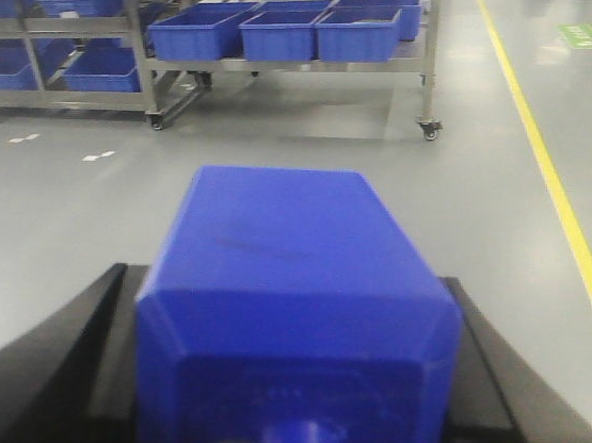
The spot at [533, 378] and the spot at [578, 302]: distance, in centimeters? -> 168.6 cm
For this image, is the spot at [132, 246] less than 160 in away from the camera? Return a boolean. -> True
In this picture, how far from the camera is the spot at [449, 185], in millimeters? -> 2174 mm
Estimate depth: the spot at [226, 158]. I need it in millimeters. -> 2470 mm
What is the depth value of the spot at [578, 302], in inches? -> 62.2 in
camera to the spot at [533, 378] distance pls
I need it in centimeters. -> 9.6 cm
